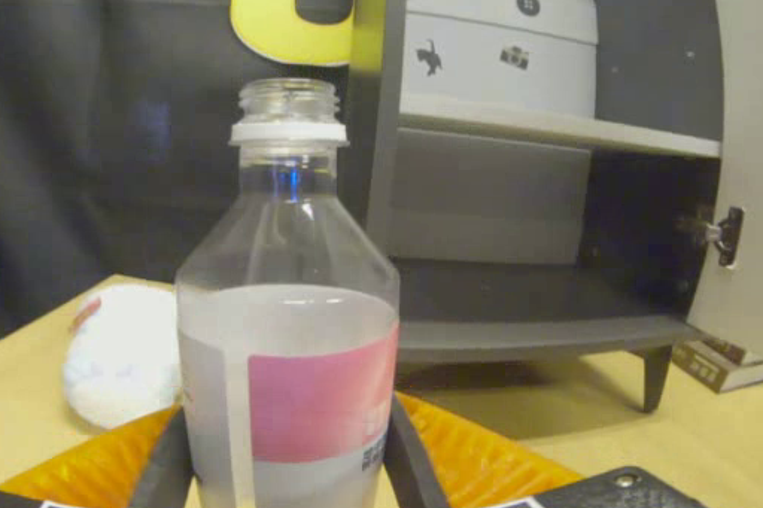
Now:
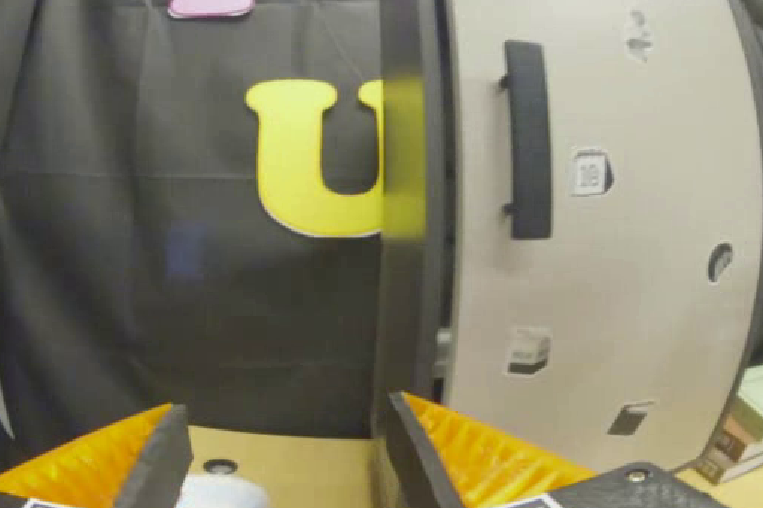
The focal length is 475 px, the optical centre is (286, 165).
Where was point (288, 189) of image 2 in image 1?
[260, 16]
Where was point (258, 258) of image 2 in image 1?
[222, 80]
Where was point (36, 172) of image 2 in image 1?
[11, 4]
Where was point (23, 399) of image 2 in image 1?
out of view
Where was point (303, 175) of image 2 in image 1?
[276, 3]
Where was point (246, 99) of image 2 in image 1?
out of view
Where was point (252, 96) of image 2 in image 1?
out of view
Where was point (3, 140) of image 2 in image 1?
out of view
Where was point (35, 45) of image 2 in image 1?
out of view
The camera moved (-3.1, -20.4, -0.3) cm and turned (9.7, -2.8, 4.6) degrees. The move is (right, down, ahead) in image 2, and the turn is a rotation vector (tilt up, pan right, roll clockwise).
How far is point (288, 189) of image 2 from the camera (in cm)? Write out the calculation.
In image 1: (260, 16)
Lens distortion: too large to triangulate
Depth ~ 86.0 cm
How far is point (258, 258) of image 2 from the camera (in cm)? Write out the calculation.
In image 1: (222, 80)
Lens distortion: too large to triangulate
Depth ~ 84.6 cm
